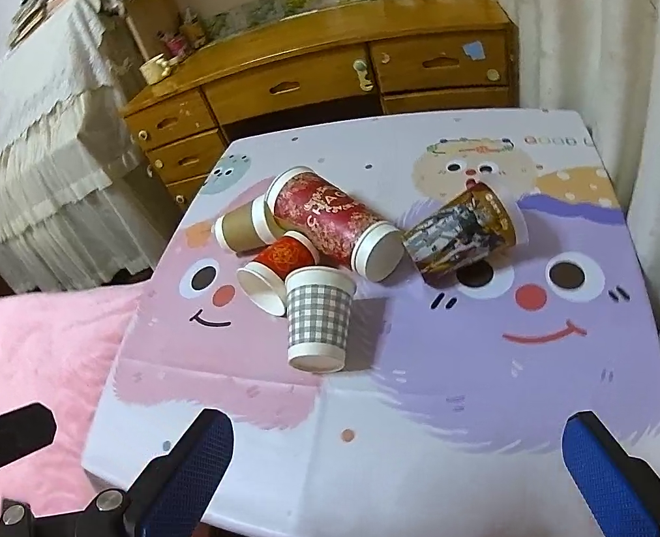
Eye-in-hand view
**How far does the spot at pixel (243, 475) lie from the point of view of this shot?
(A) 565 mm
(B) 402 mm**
(B)

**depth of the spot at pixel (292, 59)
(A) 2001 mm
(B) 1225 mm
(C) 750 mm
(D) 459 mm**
(B)

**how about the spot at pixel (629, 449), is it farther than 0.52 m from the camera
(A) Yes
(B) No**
(B)

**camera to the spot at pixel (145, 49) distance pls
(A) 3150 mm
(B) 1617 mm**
(B)

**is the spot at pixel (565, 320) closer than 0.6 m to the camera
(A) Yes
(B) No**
(A)

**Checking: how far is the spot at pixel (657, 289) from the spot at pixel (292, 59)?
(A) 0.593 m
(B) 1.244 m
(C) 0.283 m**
(B)

